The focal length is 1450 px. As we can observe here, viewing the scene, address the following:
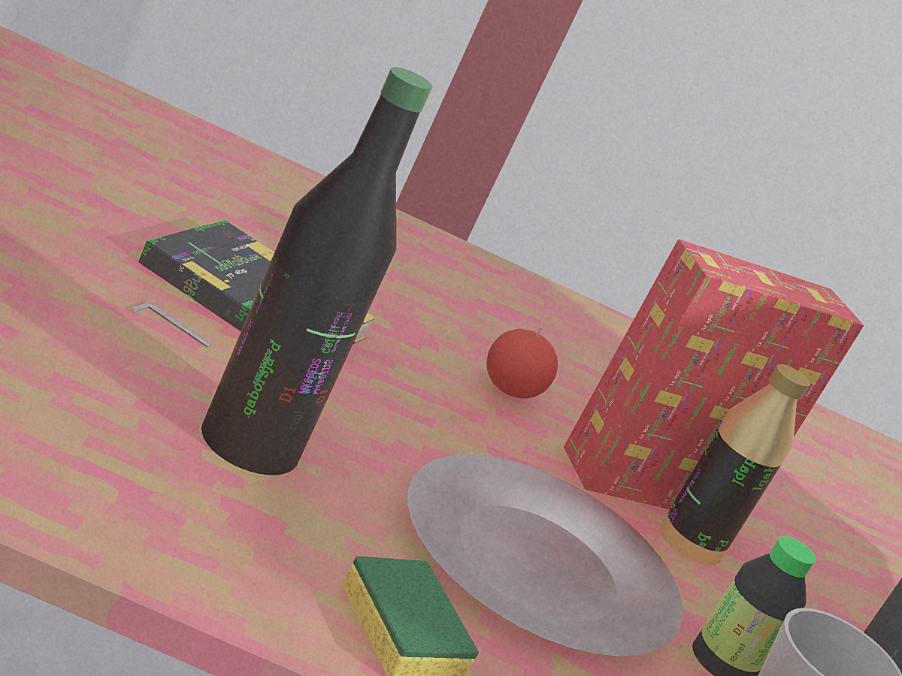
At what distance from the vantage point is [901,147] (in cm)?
334.1

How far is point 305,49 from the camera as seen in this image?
11.456 ft

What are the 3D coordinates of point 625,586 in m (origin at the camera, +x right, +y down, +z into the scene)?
(0.133, 0.190, 1.104)

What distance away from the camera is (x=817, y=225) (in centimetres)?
344.0

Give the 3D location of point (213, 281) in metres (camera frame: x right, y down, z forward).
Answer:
(-0.199, -0.048, 1.217)

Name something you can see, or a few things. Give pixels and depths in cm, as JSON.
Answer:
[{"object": "sponge", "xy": [409, 617], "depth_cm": 91.9}, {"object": "plate", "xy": [545, 555], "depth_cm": 109.9}]

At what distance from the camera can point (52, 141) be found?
4.509ft

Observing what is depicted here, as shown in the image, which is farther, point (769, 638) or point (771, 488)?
point (771, 488)

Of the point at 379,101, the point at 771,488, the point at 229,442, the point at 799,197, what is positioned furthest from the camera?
the point at 799,197

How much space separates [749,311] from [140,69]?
2692 millimetres

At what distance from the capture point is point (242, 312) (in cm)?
120.3

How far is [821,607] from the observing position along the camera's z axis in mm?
1224

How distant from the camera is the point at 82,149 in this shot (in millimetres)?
1389

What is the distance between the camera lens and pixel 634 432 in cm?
120.5

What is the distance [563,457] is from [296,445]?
30.5 centimetres

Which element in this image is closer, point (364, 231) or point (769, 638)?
point (364, 231)

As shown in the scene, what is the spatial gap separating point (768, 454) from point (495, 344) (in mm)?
275

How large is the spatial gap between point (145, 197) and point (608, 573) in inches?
22.33
